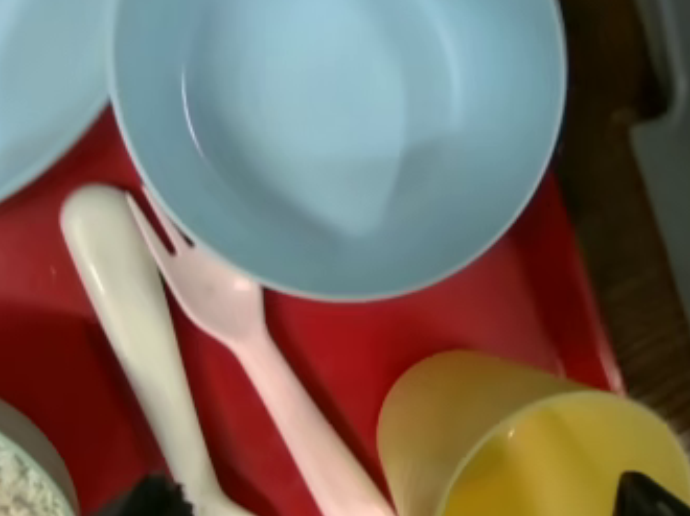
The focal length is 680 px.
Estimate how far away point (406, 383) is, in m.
0.225
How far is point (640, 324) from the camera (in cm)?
26.1
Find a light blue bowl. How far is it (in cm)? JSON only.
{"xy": [341, 55], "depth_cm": 21.1}
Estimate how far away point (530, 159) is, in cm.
18.8
